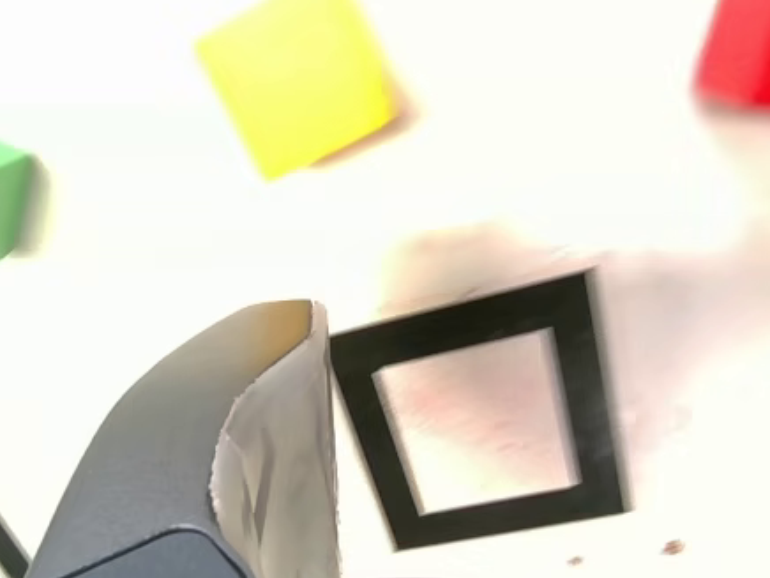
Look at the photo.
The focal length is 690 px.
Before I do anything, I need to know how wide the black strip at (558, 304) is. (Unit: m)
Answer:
~0.094 m
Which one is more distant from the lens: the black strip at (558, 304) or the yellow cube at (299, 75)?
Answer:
the black strip
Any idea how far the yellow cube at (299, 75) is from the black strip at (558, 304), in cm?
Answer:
~11.9 cm
